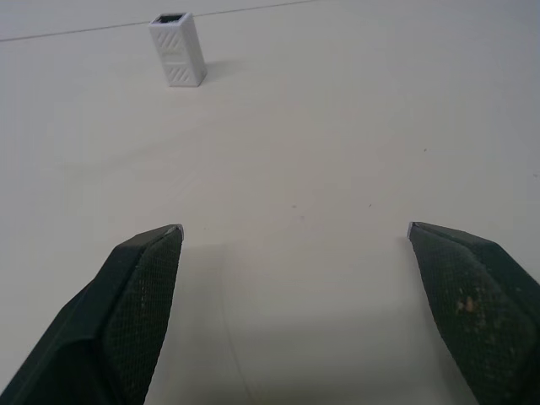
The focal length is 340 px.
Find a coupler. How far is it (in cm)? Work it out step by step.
Location: (177, 51)
Endpoints: (158, 56), (199, 45)
Size in the image = √((199 − 158)² + (56 − 45)²) = 42 px
True size ≈ 2.3 cm
Depth = focal length × true size / size in the image = 340 × 2.3 / 42 = 18.6 cm
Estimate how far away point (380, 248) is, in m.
0.108
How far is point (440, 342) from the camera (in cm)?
8.9
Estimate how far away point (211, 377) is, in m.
0.087
